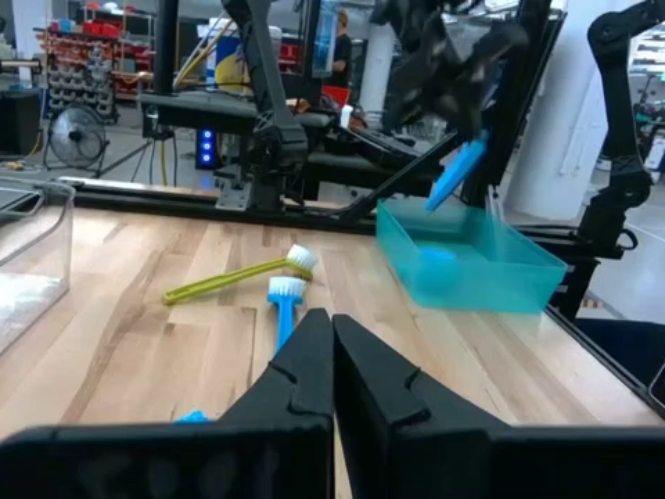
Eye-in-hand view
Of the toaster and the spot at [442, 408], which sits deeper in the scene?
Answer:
No toaster in view.
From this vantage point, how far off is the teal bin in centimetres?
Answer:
53.2
